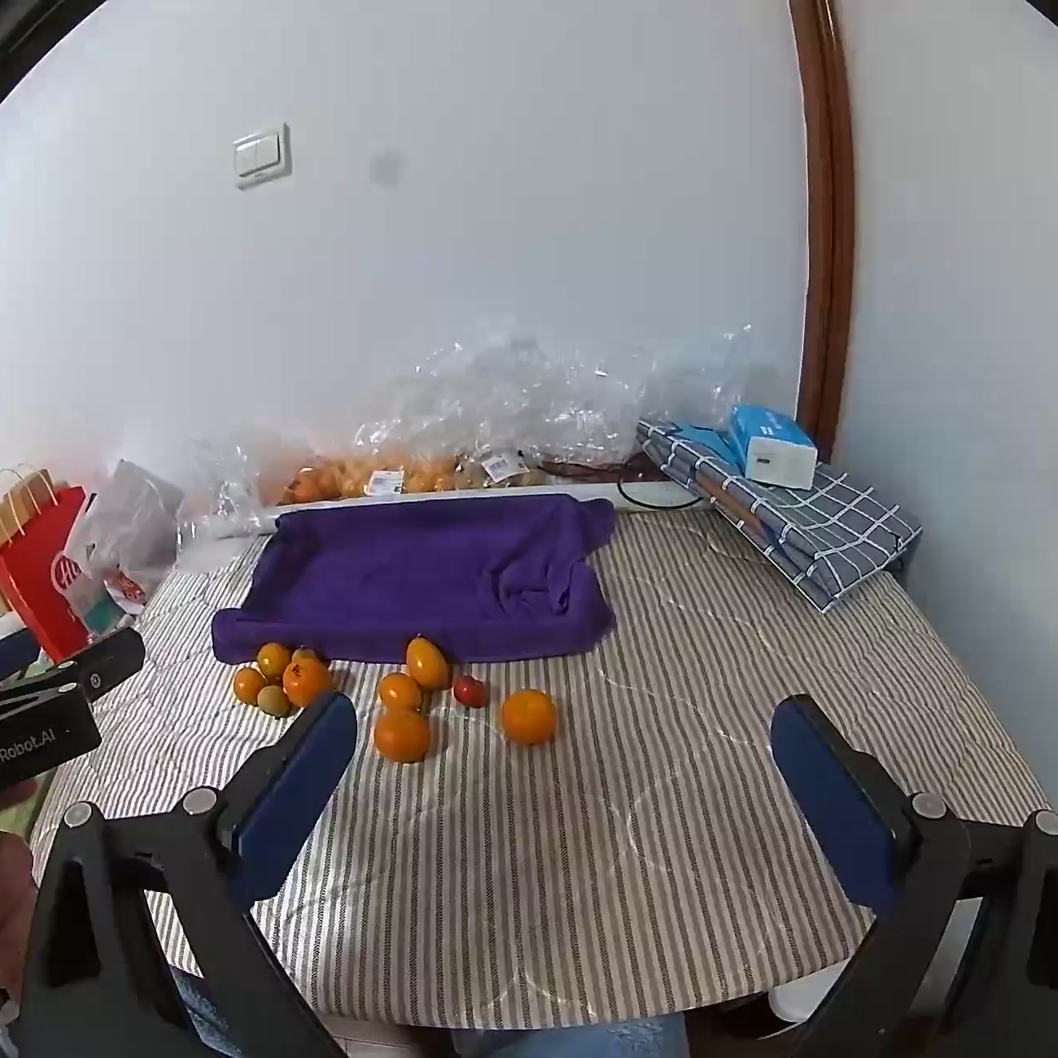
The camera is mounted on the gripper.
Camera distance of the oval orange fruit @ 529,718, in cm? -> 33.2 centimetres
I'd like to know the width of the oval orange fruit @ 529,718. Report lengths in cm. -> 3.9 centimetres
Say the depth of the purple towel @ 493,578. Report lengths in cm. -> 48.3 centimetres
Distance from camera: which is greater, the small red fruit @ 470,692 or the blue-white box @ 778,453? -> The blue-white box
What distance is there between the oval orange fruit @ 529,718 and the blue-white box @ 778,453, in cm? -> 41.2 centimetres
